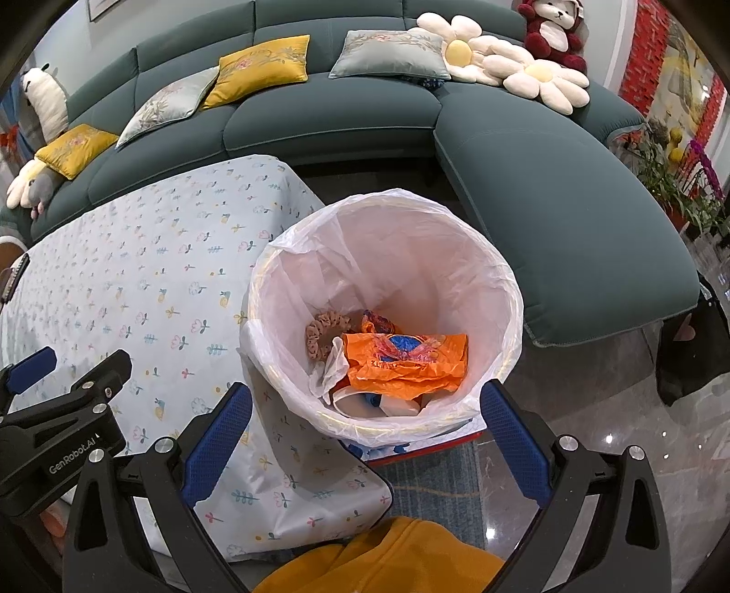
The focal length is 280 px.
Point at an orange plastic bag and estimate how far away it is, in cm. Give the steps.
Position in the image: (406, 361)
Edges: (345, 356), (466, 371)
Span in the image = √((466 − 345)² + (371 − 356)²) = 122 px
True span ≈ 14.0 cm
Distance = focal length × true span ÷ span in the image = 280 × 14.0 ÷ 122 = 32.1 cm
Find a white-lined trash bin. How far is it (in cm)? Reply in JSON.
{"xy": [475, 256], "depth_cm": 29.2}
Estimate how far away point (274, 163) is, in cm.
41.6
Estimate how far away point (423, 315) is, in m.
0.413
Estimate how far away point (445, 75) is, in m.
0.718
